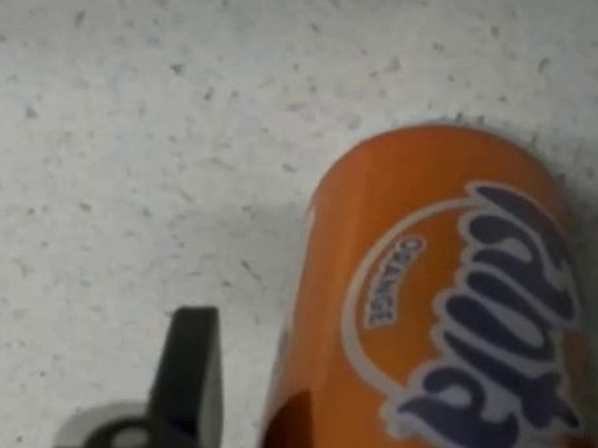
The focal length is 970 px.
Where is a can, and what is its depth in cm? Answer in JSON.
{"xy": [437, 406], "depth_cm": 13.4}
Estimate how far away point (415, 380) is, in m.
0.138
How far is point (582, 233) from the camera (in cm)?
19.9
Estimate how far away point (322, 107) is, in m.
0.190
